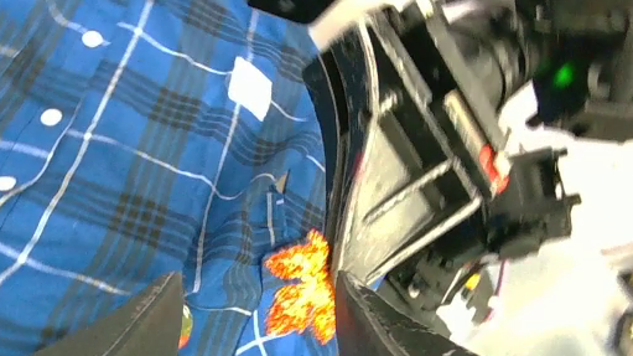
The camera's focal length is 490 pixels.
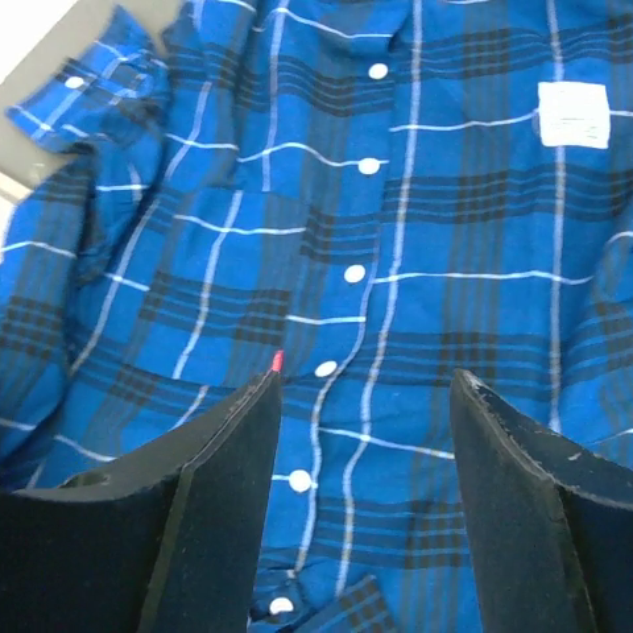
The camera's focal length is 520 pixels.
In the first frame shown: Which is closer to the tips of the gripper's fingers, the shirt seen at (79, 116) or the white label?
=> shirt
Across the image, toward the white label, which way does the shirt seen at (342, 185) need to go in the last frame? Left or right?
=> right
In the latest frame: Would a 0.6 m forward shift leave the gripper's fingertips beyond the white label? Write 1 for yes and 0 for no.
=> 1
